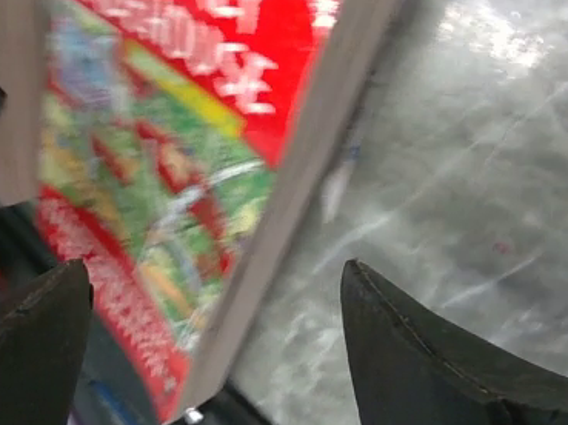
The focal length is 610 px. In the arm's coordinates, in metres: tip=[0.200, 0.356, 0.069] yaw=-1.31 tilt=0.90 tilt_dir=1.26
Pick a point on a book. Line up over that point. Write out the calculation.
Book: pixel (217, 36)
Spot straight below the gripper: (351, 210)
Gap right in the picture ~ -0.030 m
Gap up in the picture ~ 0.051 m
Picture right, in the arm's axes = (cos(yaw), sin(yaw)) = (cos(-1.31), sin(-1.31)) = (0.258, -0.966)
Picture up, in the arm's axes = (-sin(yaw), cos(yaw)) = (0.966, 0.258)
Move = gap right * picture right + gap up * picture up = -0.030 * (0.258, -0.966) + 0.051 * (0.966, 0.258) = (0.042, 0.042) m
Target = tip + move = (0.200, 0.356) + (0.042, 0.042) = (0.242, 0.398) m
Length of the move = sqrt(0.042**2 + 0.042**2) = 0.059 m
Already lined up (within 0.02 m)? 0.059 >= 0.02, so no
